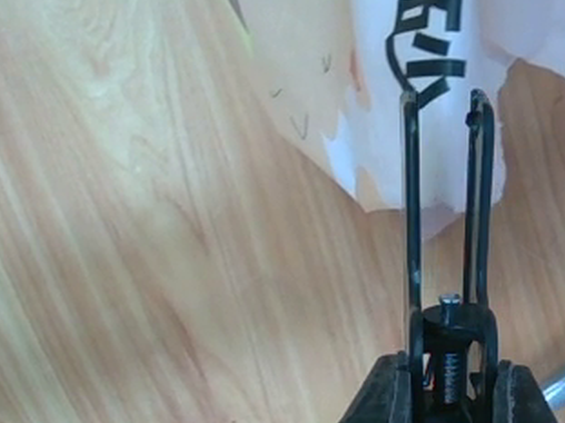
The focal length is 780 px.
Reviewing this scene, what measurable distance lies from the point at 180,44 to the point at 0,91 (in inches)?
2.96

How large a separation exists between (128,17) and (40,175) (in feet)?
0.249

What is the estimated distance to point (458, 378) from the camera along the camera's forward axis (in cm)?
13.5

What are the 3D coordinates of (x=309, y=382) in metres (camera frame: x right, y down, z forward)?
(0.014, 0.081, 0.367)

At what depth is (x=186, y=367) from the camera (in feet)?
1.209

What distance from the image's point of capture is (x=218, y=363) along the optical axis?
1.207 ft

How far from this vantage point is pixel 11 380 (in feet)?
1.222

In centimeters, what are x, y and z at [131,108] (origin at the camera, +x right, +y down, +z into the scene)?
(-6.0, -4.2, 35.4)

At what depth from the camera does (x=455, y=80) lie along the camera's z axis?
16.1cm

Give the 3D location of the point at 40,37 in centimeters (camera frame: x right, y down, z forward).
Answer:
(-9.4, -6.9, 35.2)

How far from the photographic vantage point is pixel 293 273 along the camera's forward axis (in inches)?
14.21

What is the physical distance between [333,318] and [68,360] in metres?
0.119

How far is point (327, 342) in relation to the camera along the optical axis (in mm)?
364

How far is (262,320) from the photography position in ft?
1.195

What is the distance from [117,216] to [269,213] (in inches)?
2.55

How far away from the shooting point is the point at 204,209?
359 millimetres
